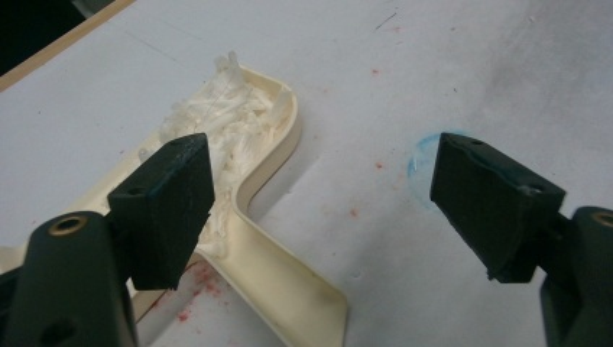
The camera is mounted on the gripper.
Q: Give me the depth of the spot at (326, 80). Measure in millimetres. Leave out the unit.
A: 209
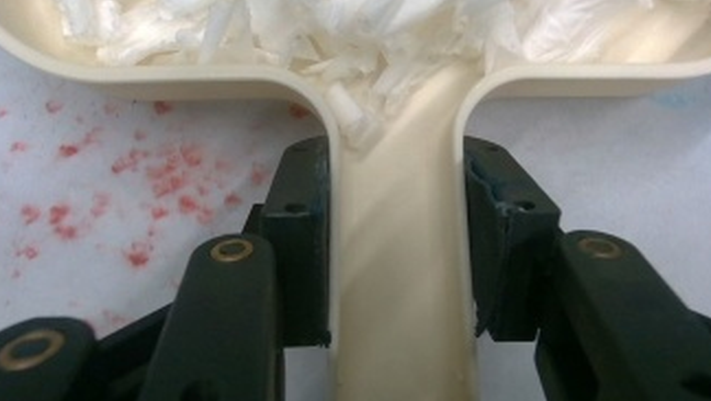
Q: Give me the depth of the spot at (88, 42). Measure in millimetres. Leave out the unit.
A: 100
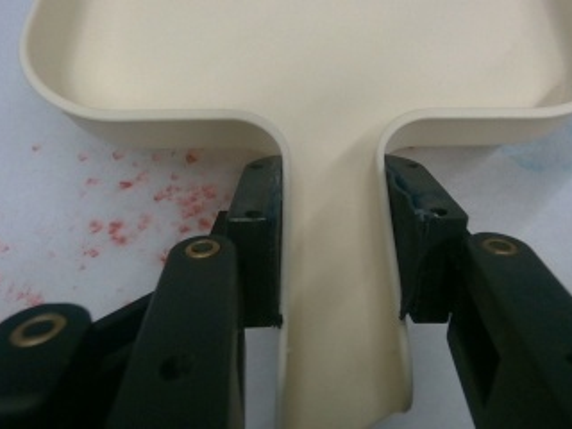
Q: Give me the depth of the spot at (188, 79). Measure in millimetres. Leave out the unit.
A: 131
